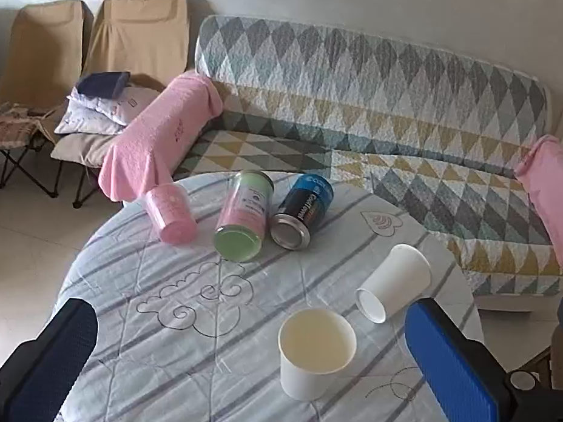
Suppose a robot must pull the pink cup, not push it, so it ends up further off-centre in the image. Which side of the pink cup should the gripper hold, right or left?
left
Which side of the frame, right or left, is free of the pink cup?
right
